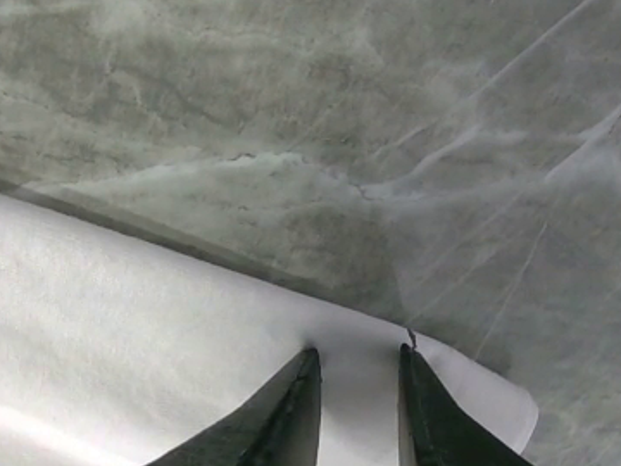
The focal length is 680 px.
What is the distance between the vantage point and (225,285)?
13.4 centimetres

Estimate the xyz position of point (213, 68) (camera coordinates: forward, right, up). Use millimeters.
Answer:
(111, -15, 26)

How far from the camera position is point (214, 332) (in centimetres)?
13.9

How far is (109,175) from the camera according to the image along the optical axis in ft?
0.392

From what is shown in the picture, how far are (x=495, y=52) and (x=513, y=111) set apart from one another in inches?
0.47

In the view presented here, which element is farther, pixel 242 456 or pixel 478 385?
pixel 478 385

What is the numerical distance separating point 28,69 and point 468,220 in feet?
0.266

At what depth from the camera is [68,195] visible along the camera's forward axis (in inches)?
4.75

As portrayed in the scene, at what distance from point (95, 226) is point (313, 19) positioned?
0.172 ft

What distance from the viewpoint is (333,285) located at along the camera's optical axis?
139mm

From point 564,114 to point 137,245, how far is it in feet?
0.269

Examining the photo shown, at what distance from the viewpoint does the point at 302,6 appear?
0.107 meters

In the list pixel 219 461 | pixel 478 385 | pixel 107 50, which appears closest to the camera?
pixel 219 461

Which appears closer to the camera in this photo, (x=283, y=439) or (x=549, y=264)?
(x=283, y=439)

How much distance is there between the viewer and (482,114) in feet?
0.398

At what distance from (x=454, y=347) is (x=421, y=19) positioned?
0.077 m

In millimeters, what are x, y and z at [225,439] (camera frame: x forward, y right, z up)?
(95, -12, -29)

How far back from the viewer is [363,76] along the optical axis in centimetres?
11.5

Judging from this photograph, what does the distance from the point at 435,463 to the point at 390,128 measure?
0.200 ft

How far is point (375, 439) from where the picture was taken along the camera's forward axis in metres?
0.164

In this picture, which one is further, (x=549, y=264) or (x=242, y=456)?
(x=549, y=264)

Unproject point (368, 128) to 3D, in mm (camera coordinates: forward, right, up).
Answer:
(120, 10, 18)

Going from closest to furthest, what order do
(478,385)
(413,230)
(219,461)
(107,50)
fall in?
(219,461) < (107,50) < (413,230) < (478,385)
